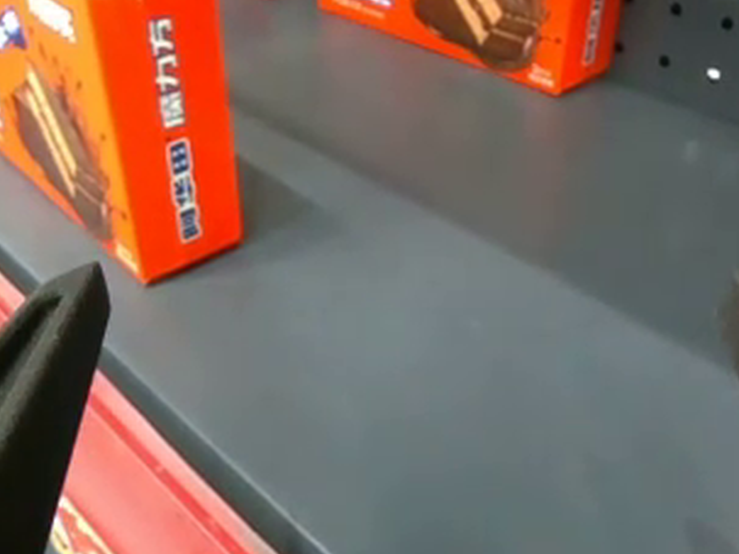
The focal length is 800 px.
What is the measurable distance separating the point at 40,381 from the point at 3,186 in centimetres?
27.2

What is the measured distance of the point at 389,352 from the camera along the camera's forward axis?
25.8 centimetres

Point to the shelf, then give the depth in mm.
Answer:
[513, 367], 256 mm

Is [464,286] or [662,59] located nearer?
[464,286]

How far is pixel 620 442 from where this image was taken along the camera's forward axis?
237mm

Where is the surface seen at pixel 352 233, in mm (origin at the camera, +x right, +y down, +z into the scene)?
(-7, -16, 303)

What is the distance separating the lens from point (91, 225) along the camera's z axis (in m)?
0.302

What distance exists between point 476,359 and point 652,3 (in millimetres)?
227

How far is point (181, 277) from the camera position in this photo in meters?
0.285

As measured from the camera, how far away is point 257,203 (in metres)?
0.322

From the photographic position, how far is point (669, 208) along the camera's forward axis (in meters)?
0.324

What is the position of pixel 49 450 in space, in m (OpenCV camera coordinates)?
(-0.040, 0.022, 0.098)

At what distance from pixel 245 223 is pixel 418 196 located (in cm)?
7.0

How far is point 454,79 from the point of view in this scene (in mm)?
414

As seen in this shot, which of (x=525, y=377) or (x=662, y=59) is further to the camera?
(x=662, y=59)

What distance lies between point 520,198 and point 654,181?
0.060 metres

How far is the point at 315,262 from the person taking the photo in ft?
0.951
